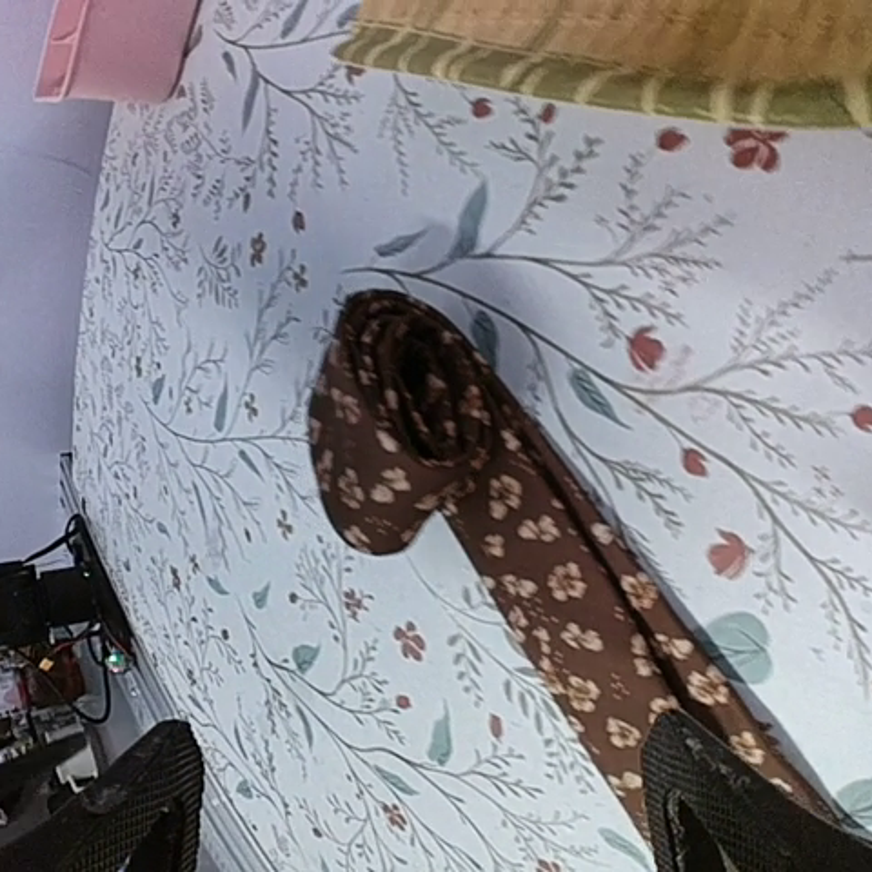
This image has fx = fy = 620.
Is the pink tray at (113,49) to the gripper's left or to its right? Return JSON. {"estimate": "left"}
In camera terms, does the TCP go up or down to point at the pink tray at (113,49)? Return JSON. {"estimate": "up"}
Along the gripper's pointing direction, how far is the fingertip plane from the pink tray at (113,49) (m)? Return JSON. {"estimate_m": 0.347}
